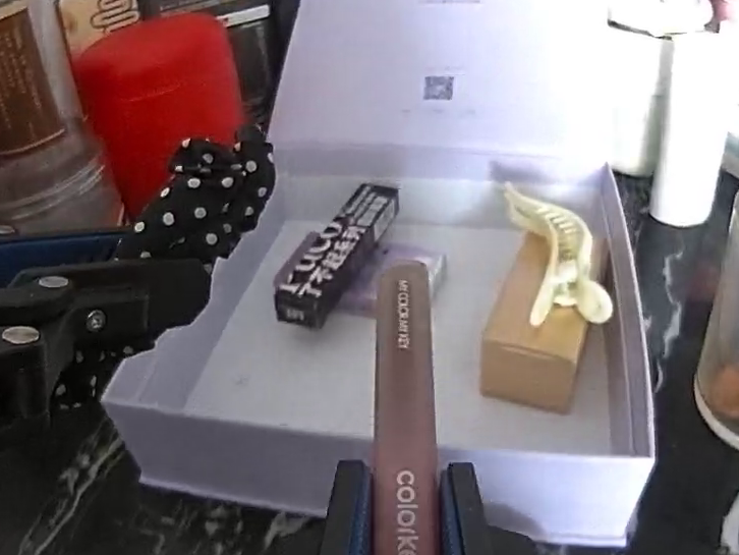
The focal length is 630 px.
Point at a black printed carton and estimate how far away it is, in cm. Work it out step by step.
Location: (338, 257)
Edges: (311, 232), (363, 276)
Apparent size = sqrt((363 - 311)^2 + (276 - 232)^2) = 68 px
Real size: about 3.9 cm
Depth = focal length * real size / apparent size = 630 * 3.9 / 68 = 36.1 cm
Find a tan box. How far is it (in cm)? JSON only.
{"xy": [536, 353], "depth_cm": 27.1}
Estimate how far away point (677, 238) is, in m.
0.40
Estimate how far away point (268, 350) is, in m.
0.34
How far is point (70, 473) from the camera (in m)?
0.28
